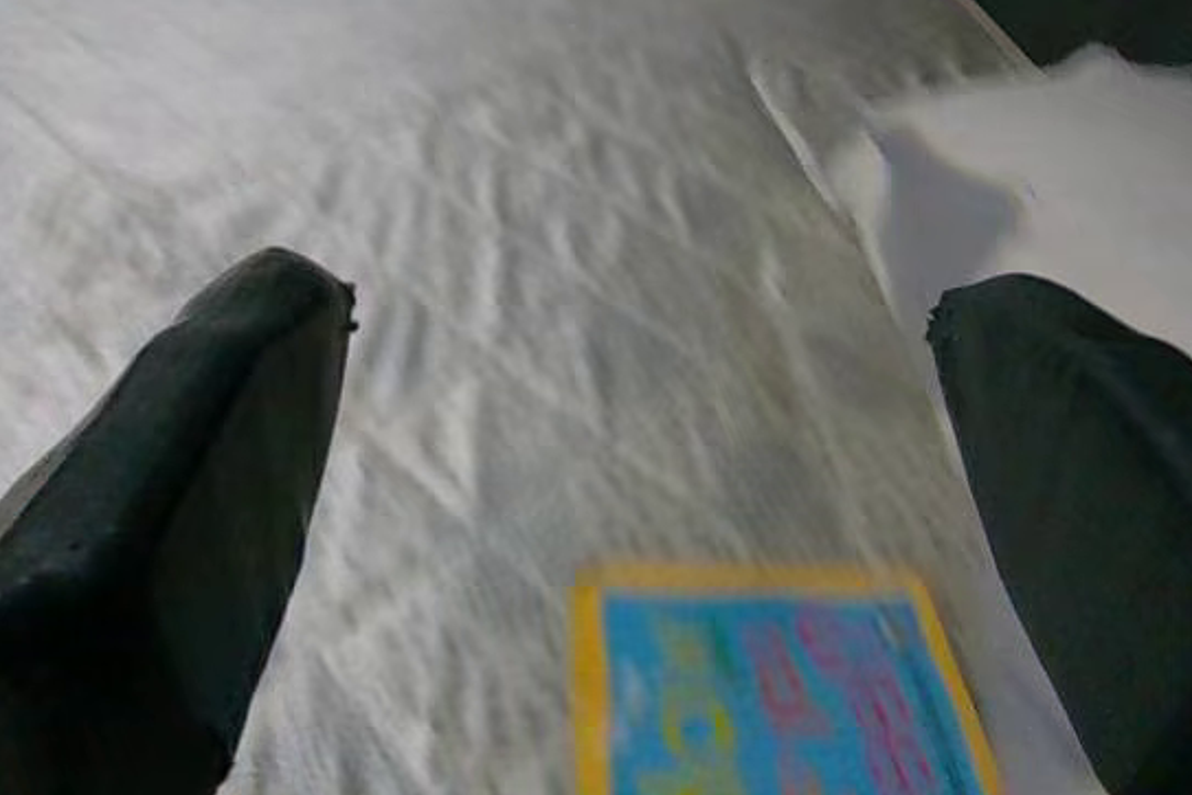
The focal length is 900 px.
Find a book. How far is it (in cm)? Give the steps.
Pixel: (776, 708)
Opposite edges: (574, 680), (962, 680)
Apparent size = 962 - 574 = 388 px
Actual size: about 18.6 cm
Distance from the camera = focal length * actual size / apparent size = 900 * 18.6 / 388 = 43.1 cm
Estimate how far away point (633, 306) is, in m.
0.63
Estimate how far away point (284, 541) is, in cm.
8.2
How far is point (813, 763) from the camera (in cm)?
39.0
